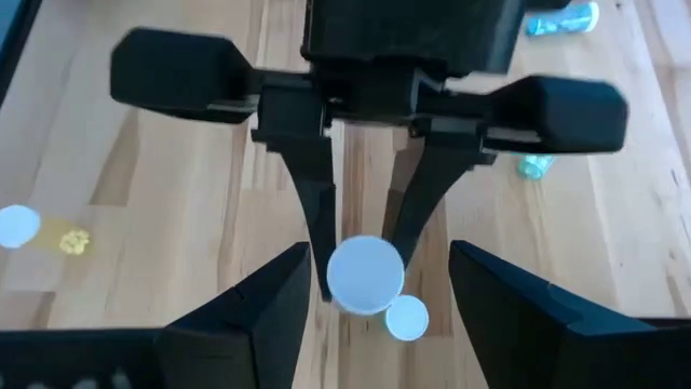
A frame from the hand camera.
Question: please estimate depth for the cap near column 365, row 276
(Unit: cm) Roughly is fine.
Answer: 12 cm

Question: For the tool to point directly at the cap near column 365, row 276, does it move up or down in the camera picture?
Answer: down

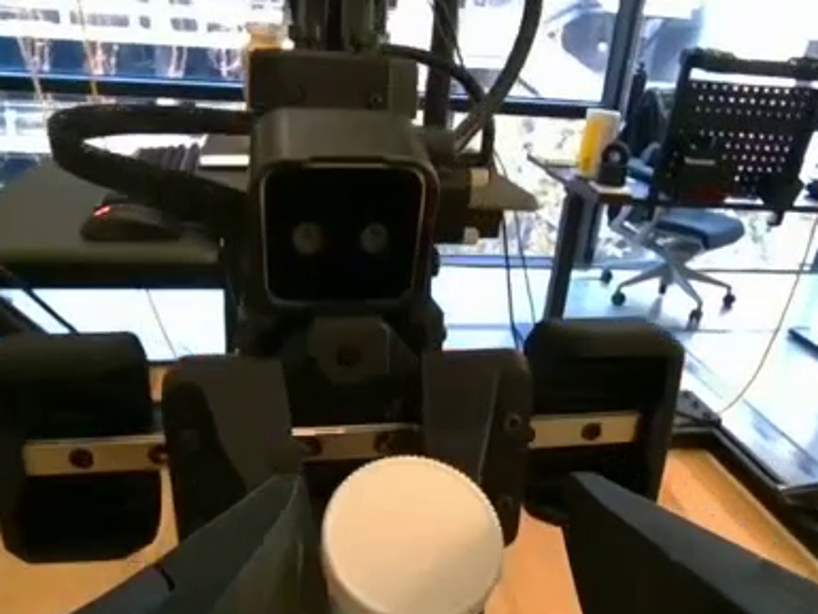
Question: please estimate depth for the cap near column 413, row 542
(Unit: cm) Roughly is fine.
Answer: 10 cm

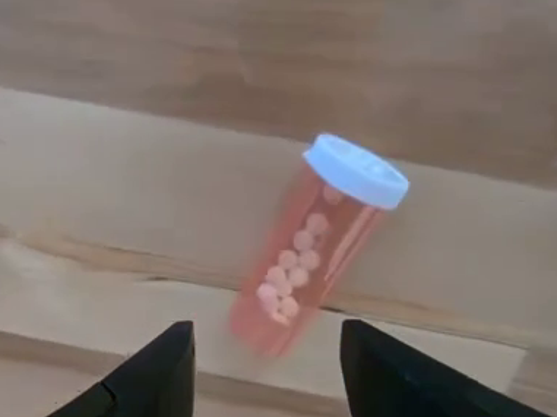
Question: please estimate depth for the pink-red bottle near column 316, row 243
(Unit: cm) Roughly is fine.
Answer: 15 cm

